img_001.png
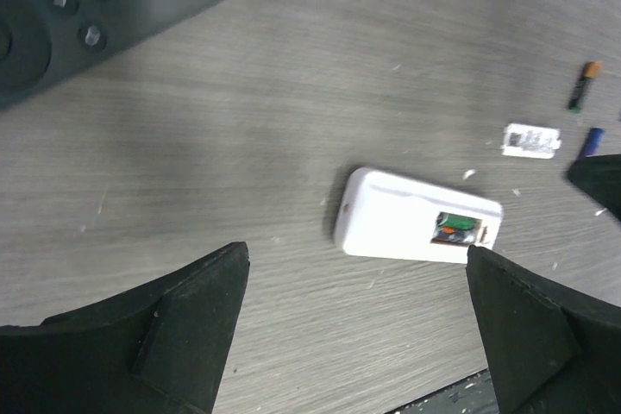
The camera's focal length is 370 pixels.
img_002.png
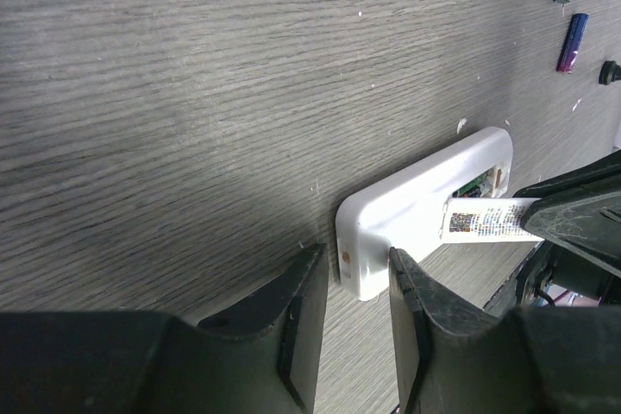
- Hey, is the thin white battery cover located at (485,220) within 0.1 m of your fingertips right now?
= Yes.
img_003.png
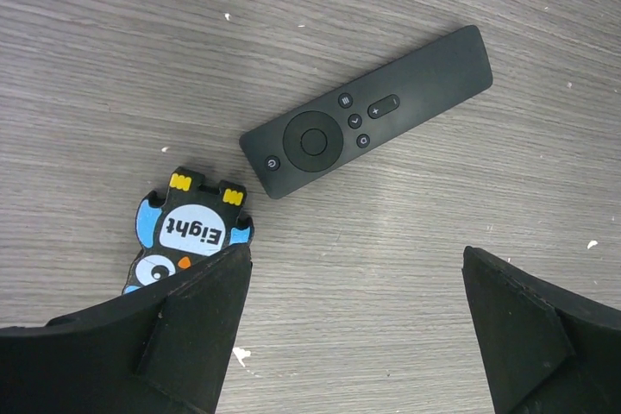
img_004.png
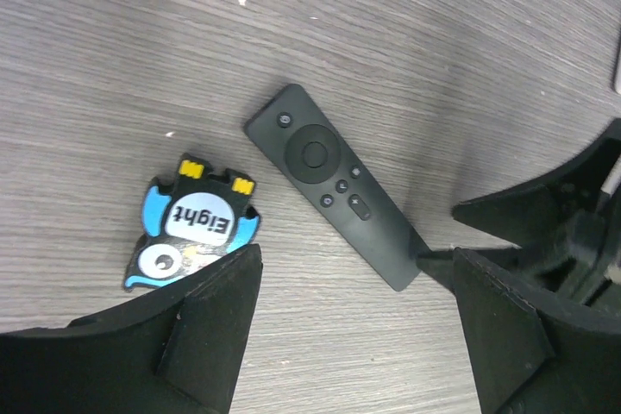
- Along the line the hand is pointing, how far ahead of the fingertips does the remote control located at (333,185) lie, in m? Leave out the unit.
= 0.058
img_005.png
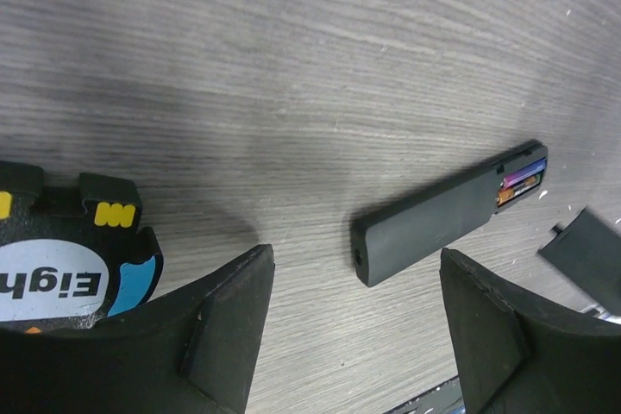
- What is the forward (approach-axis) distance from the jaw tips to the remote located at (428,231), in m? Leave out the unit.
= 0.034
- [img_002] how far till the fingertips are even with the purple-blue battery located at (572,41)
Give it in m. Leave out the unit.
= 0.196
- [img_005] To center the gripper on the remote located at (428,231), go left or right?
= right
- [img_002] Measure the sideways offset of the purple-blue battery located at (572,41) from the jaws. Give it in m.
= right 0.164
